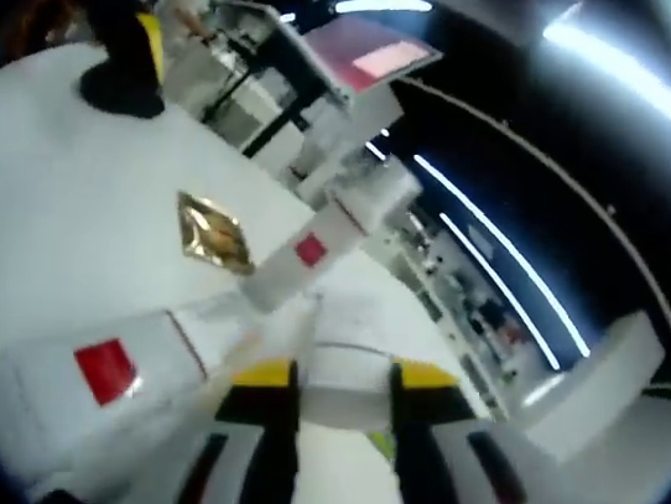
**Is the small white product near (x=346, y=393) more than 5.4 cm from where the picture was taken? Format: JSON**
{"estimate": true}

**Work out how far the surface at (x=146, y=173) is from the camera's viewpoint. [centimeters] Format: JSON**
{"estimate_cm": 14.1}

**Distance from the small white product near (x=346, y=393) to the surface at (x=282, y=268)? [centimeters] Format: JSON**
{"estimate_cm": 8.7}

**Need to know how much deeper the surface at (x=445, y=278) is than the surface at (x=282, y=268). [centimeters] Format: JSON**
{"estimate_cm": 471.1}

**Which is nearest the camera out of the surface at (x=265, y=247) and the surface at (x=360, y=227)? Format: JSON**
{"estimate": "surface at (x=360, y=227)"}

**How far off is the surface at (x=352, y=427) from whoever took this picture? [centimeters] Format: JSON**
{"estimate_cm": 10.1}

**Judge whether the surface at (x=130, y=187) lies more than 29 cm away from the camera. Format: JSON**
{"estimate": false}

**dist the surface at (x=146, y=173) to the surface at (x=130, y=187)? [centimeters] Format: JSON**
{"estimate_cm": 2.6}

